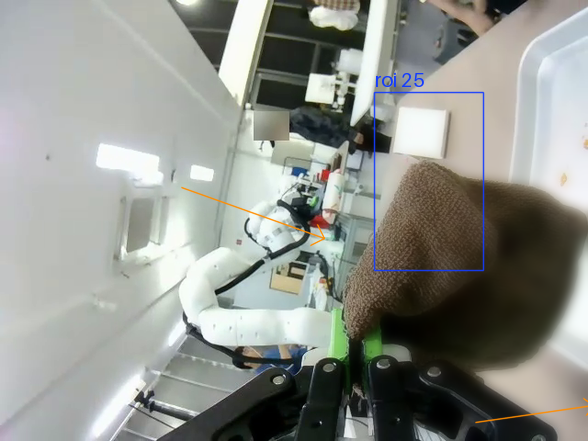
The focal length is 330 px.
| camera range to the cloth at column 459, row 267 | 10.0 cm |
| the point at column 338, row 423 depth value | 7.6 cm |
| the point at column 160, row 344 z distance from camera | 391.9 cm |
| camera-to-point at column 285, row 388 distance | 9.1 cm |
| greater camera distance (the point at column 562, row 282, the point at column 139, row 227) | the point at column 139, row 227 |
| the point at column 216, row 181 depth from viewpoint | 550.4 cm |
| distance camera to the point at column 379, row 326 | 11.6 cm |
